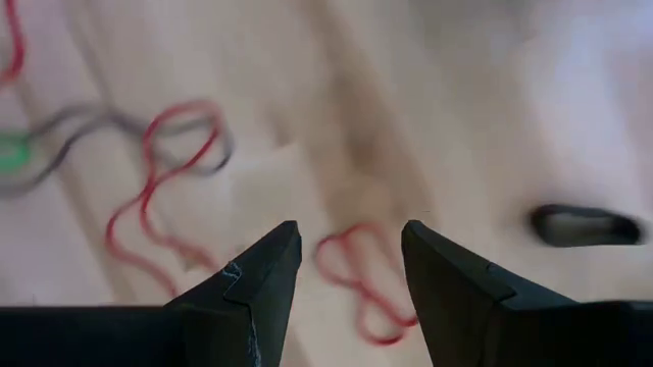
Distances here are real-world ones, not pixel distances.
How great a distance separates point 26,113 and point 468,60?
0.810 ft

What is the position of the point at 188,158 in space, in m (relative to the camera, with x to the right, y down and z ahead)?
(-0.076, -0.012, 0.185)

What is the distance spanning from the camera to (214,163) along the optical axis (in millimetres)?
186

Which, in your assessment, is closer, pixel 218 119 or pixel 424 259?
pixel 424 259

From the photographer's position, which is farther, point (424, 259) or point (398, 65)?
point (398, 65)

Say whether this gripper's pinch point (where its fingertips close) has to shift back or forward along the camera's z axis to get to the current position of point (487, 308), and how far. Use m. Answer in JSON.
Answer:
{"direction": "back", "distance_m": 0.047}

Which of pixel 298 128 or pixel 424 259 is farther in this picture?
pixel 298 128

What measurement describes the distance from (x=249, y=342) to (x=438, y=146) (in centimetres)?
15.8

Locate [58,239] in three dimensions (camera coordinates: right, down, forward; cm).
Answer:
(-15.2, 3.4, 18.8)

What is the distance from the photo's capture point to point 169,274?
191 mm

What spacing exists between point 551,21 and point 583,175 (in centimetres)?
8.9

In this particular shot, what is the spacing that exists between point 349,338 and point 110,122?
0.602 ft

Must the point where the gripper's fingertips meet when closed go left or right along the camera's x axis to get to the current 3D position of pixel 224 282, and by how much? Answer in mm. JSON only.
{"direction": "left", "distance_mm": 30}

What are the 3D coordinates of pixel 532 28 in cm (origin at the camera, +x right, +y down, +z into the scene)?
(11.5, -8.5, 18.3)

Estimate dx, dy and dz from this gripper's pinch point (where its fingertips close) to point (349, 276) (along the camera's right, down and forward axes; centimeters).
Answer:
(0.4, 3.7, 8.3)

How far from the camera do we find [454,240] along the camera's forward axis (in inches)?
7.54

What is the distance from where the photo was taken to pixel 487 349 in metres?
0.063

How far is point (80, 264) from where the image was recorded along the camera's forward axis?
189mm

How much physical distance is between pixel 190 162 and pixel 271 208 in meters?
0.052

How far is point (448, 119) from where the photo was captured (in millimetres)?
186

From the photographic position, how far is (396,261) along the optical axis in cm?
19.2

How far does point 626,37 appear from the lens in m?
0.184

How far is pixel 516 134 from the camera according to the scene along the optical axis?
0.614ft

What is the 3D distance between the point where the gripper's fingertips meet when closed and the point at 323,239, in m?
0.083

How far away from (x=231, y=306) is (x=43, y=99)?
19.8 centimetres
